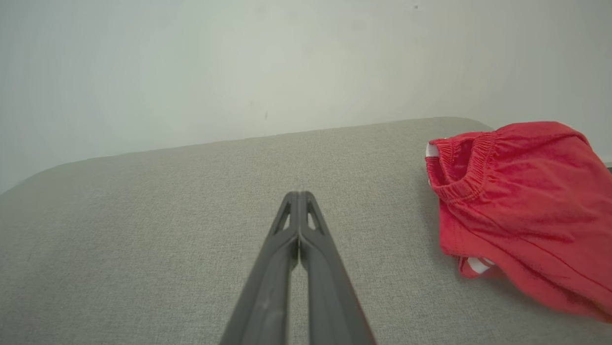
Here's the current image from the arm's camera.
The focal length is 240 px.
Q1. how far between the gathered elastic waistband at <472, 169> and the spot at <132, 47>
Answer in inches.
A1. 28.5

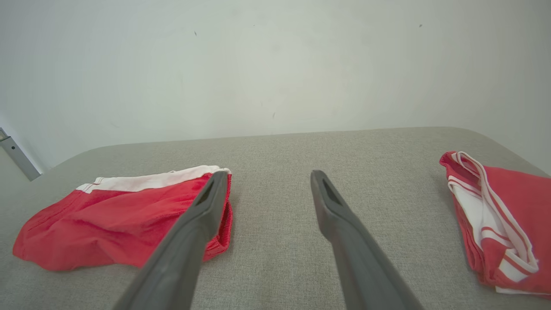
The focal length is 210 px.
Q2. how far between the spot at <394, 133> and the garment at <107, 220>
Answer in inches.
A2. 20.2

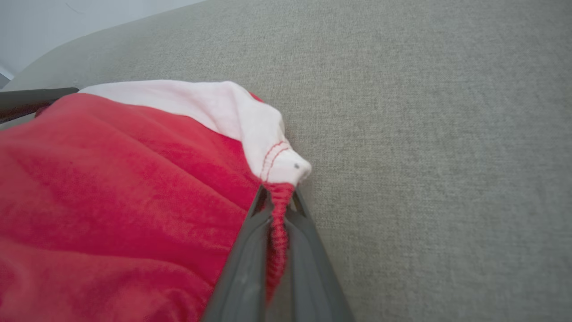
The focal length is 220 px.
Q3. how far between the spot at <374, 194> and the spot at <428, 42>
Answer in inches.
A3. 4.4

